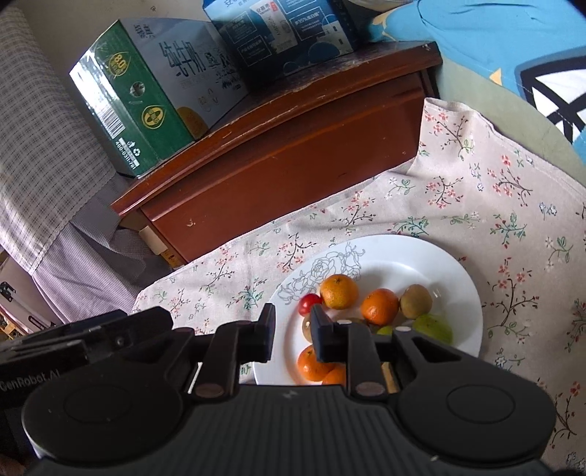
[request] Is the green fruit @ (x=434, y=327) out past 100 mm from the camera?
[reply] yep
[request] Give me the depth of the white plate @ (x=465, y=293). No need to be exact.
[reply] 182 mm
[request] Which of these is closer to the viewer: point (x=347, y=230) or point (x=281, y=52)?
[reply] point (x=347, y=230)
